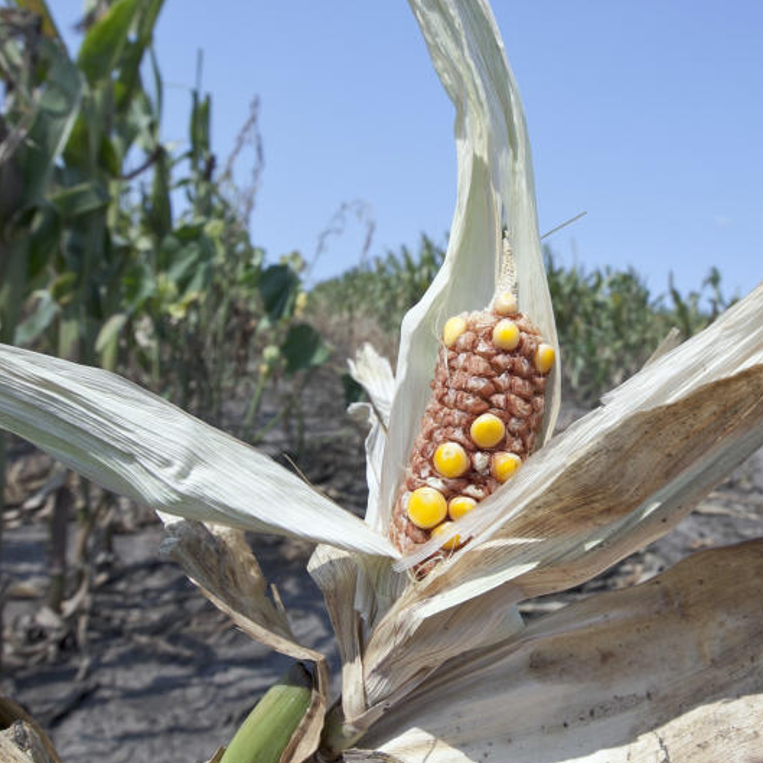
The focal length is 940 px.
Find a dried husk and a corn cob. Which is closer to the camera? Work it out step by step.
Dried husk: pixel (677, 681), depth ≈ 24.7 cm
Corn cob: pixel (472, 420), depth ≈ 28.5 cm
Compare the depths: 24.7 < 28.5
Answer: dried husk
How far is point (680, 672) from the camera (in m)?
0.25
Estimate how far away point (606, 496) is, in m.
0.24
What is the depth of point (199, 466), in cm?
24.2
